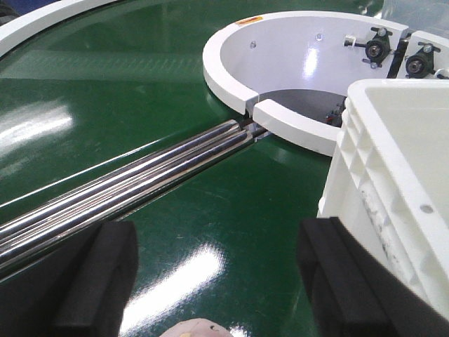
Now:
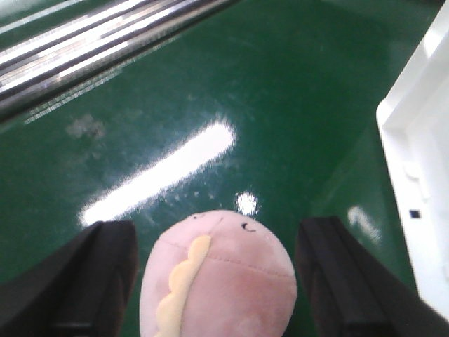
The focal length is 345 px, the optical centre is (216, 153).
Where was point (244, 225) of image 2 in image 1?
[212, 327]
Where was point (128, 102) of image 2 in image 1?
hidden
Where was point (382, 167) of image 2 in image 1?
hidden
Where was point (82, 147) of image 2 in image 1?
hidden
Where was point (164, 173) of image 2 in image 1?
[159, 294]
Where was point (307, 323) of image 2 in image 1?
out of view
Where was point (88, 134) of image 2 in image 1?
hidden
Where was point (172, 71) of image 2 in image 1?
[166, 217]
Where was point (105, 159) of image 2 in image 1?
hidden
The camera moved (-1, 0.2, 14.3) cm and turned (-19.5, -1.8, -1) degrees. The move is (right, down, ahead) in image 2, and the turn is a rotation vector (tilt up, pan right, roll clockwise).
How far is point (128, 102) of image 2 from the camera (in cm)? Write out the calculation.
Same point in image 1: hidden, so can't triangulate
Depth ≈ 31.2 cm
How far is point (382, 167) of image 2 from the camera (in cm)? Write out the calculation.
Same point in image 1: hidden, so can't triangulate
Depth ≈ 27.3 cm
